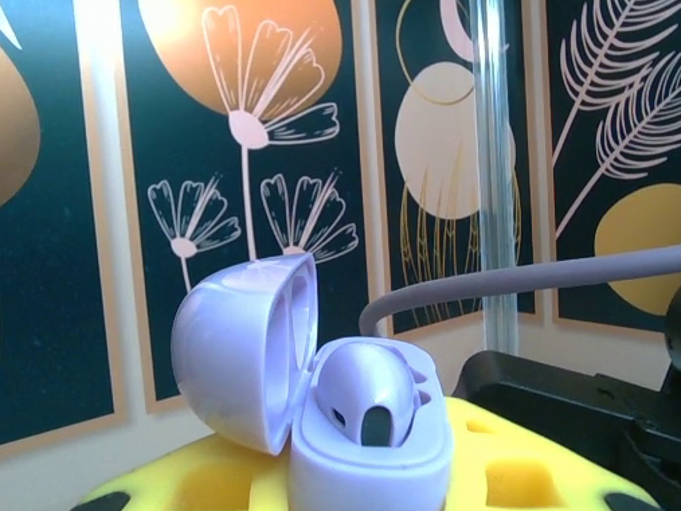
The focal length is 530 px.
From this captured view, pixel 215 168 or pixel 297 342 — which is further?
pixel 215 168

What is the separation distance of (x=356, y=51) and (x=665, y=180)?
454 millimetres

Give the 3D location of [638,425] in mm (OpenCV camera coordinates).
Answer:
(92, 52, 161)

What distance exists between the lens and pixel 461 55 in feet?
2.809

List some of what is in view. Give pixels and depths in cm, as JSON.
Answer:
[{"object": "open lilac charging case", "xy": [367, 471], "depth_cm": 5.8}, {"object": "lid", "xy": [237, 350], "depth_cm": 6.5}]

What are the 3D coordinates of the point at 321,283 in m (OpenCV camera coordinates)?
(-0.025, 0.036, 0.715)

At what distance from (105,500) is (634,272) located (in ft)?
0.413

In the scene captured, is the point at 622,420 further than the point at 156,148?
No

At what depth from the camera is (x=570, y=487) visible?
0.064 m

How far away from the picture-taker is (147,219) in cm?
57.5

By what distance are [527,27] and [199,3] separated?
51.7cm

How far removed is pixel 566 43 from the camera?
77.7 centimetres

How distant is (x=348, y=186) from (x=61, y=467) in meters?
0.464

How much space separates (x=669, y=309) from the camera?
0.201 metres

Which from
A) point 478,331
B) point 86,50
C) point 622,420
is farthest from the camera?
point 478,331

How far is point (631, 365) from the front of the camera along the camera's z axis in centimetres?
75.4

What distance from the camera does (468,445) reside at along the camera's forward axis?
2.86 inches

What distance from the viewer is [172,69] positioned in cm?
58.2
